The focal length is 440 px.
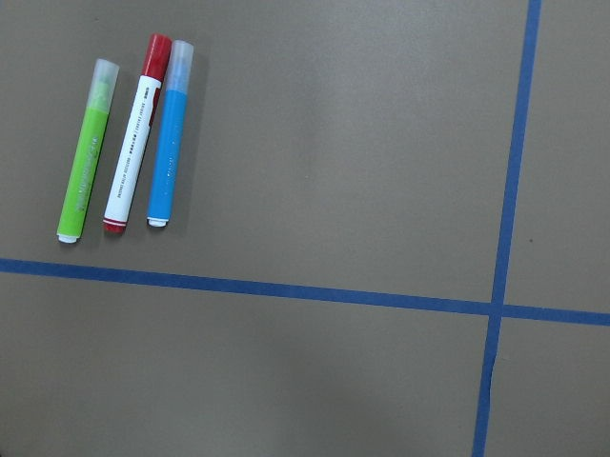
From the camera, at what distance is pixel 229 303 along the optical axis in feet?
1.099

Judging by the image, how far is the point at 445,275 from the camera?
0.343 m

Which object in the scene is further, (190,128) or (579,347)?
(579,347)

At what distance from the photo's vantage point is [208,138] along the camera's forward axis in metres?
0.330

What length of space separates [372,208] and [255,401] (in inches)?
6.84

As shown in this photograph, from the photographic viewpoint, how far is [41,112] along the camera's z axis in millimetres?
323

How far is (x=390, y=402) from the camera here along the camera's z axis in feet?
1.129

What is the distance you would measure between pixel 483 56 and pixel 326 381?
0.279 m

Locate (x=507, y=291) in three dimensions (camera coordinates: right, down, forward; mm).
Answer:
(159, 51, 346)

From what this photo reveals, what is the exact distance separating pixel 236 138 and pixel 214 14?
0.305 ft

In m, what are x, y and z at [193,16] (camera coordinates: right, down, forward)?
(-0.083, -0.157, 0.327)

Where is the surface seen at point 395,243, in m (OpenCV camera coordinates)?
(0.069, 0.013, 0.340)

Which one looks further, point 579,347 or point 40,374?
point 579,347

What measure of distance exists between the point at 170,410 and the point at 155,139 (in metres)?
0.206

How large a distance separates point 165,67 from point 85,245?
145mm

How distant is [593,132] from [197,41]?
31.4cm

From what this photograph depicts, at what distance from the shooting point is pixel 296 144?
0.333 metres

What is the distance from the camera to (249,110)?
331 mm

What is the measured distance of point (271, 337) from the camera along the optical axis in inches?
13.28

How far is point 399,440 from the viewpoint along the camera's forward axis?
34.6cm
